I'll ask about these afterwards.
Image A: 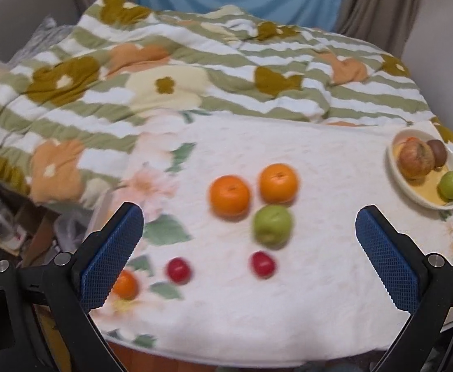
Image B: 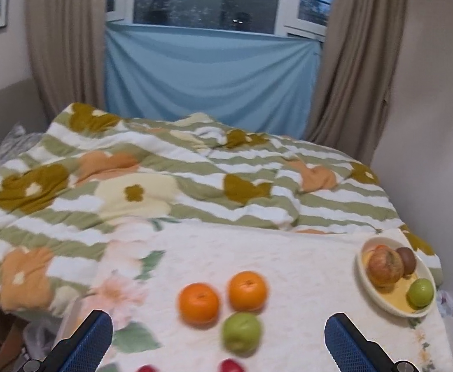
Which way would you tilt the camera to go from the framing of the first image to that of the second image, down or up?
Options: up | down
up
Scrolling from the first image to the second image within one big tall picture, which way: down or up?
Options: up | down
up
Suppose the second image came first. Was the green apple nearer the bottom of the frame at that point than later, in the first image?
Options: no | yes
yes
